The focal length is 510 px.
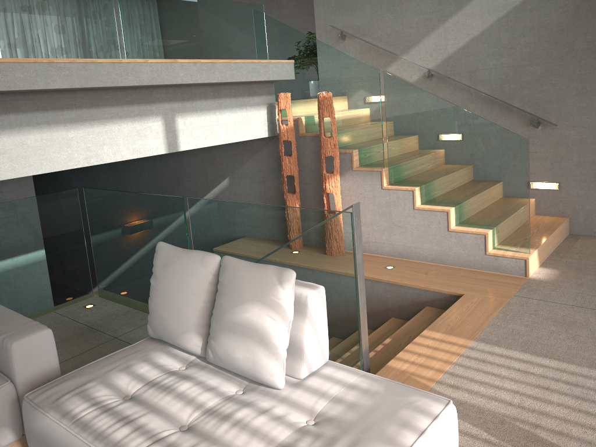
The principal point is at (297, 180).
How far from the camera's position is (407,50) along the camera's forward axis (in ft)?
19.7

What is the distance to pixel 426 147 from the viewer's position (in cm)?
462

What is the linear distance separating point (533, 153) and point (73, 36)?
4.43 metres

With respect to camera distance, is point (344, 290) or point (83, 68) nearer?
point (344, 290)

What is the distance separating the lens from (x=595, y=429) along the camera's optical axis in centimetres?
233

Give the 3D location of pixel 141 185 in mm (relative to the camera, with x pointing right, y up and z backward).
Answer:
(-2261, -81, -7413)

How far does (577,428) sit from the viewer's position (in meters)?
2.35

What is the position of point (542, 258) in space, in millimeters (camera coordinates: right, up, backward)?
(2111, -673, -4448)

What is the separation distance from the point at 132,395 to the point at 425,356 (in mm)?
1712

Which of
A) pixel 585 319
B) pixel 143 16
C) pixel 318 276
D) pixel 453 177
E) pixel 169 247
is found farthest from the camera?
pixel 453 177

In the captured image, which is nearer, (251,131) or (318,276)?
(318,276)

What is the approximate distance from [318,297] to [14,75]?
238 cm

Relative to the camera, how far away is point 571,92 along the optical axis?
5001 mm

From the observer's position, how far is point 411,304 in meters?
4.27

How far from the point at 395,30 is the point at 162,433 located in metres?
5.20

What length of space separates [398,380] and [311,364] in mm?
824

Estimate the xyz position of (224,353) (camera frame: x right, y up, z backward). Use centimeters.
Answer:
(-33, -77, -228)

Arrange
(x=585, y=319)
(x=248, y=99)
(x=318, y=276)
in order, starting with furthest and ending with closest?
(x=248, y=99), (x=585, y=319), (x=318, y=276)

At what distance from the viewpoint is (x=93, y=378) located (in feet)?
7.67

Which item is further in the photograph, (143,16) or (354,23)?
(354,23)

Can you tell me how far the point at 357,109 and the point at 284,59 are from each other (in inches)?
41.3

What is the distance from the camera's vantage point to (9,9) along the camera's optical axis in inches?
132

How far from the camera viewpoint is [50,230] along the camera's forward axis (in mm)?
4214
